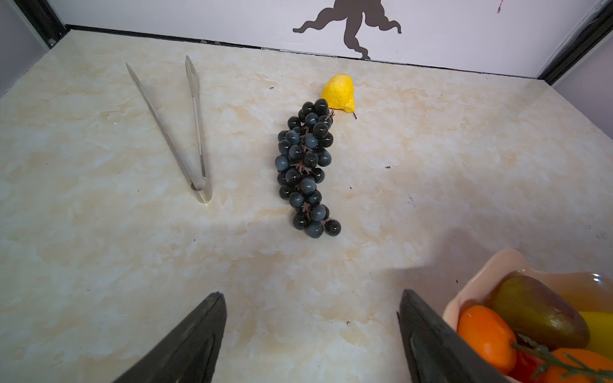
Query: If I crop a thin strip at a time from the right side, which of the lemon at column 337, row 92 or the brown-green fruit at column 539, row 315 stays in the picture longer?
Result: the lemon
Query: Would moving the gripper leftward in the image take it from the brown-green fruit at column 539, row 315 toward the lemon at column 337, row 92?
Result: yes
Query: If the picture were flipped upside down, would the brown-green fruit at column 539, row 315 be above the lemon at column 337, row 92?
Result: yes
